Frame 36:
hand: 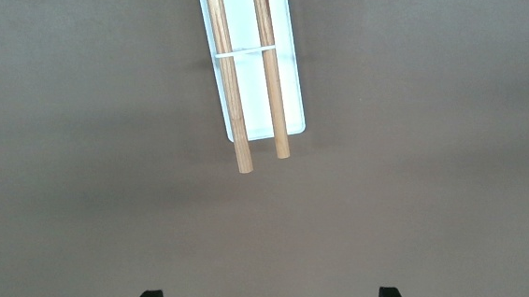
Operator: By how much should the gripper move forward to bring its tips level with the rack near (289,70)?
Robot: 0.317 metres forward.
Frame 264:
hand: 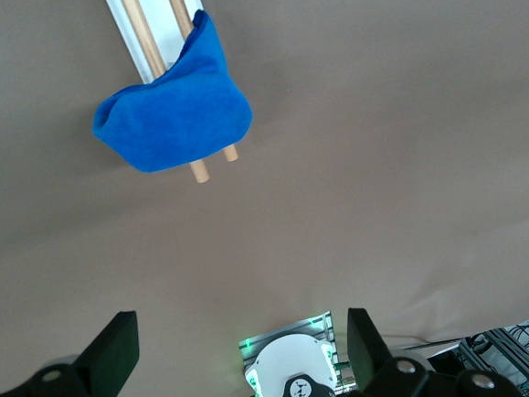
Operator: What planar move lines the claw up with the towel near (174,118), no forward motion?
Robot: Move 0.078 metres left and 0.106 metres up.
